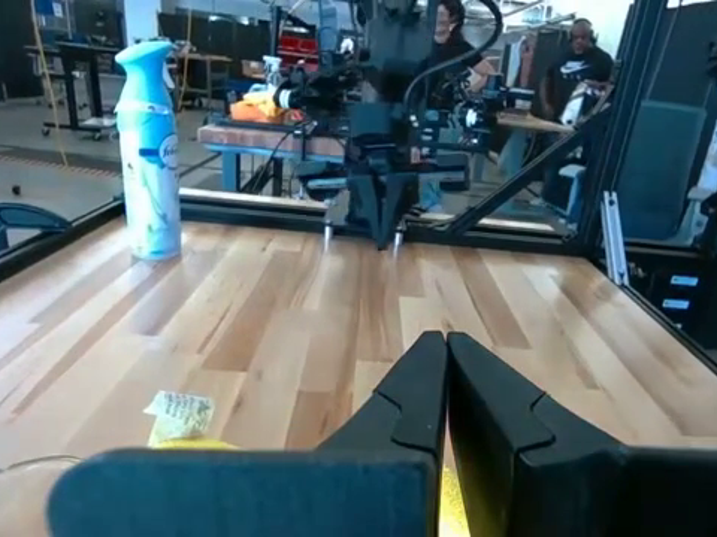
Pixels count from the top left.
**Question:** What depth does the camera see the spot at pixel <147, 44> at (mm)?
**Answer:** 546 mm.

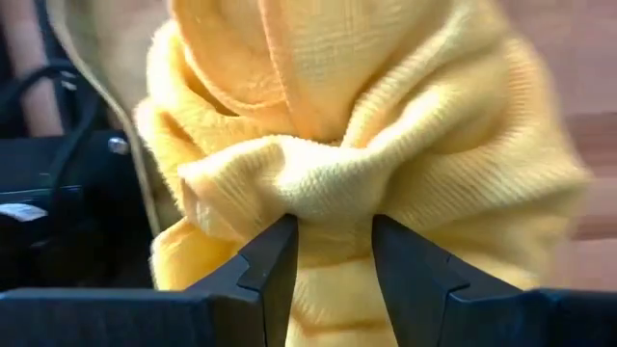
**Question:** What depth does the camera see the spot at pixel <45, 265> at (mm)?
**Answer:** 138 mm.

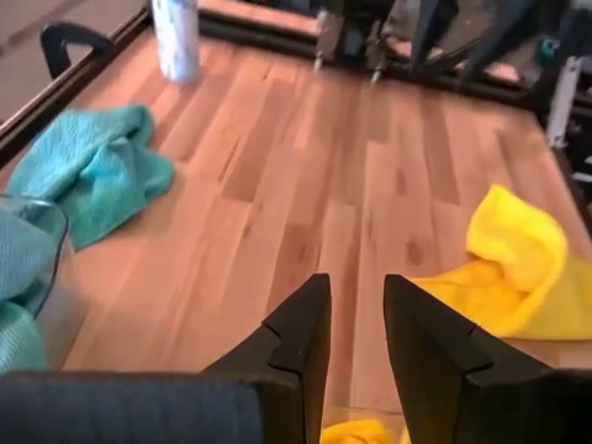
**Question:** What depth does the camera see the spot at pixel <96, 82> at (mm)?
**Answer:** 599 mm.

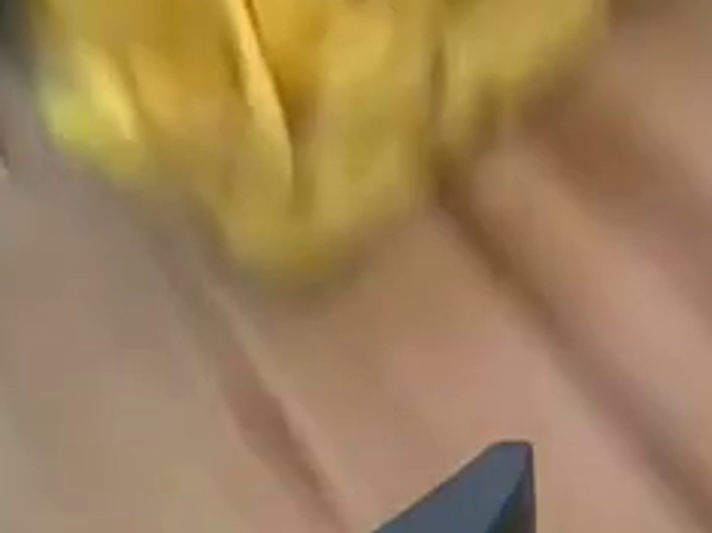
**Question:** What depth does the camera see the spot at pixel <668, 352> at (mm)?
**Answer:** 330 mm.

